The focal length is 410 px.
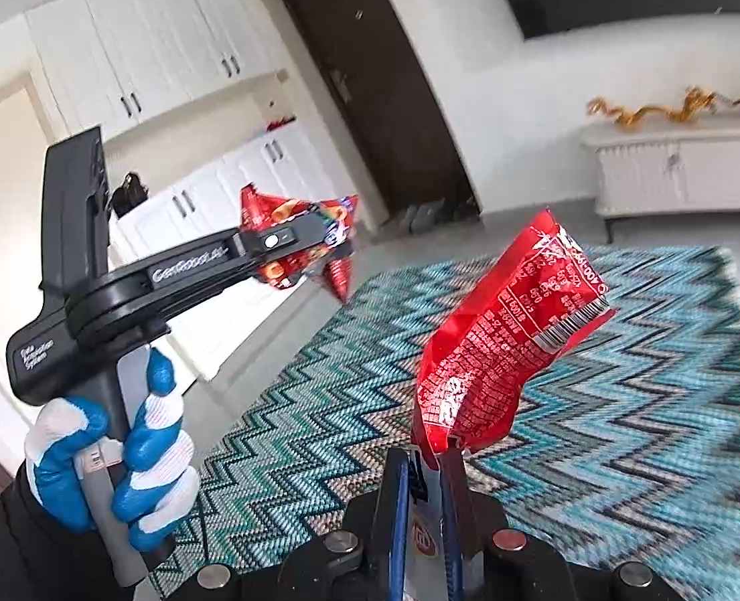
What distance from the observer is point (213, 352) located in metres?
2.06

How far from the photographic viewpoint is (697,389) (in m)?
0.24

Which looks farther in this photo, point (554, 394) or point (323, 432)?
point (323, 432)

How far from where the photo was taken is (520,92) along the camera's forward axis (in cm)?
147.1

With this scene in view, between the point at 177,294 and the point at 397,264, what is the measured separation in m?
1.96

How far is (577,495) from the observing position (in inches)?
9.14

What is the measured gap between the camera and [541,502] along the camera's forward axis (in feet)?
0.80

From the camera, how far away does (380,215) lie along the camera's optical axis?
9.526 feet

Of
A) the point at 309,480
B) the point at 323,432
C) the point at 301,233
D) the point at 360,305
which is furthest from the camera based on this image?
the point at 360,305

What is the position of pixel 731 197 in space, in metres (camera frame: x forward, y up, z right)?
(0.972, 0.416, 1.201)

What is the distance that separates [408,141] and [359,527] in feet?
8.80

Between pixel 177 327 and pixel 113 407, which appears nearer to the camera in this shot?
pixel 113 407

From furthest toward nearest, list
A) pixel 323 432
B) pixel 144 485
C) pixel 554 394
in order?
1. pixel 323 432
2. pixel 554 394
3. pixel 144 485

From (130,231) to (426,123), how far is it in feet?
5.82

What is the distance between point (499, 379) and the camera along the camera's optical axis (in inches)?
5.28

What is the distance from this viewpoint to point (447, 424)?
12.6cm

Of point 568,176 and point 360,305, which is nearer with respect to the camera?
point 360,305

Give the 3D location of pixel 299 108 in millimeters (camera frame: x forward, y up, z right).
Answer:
(2561, 1311, -501)

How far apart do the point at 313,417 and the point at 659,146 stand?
4.399 ft

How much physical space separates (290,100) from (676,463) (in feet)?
9.46

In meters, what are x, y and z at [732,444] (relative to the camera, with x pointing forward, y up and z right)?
(0.187, -0.090, 0.246)

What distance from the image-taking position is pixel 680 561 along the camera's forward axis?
0.15m

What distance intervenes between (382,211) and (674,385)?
108.64 inches
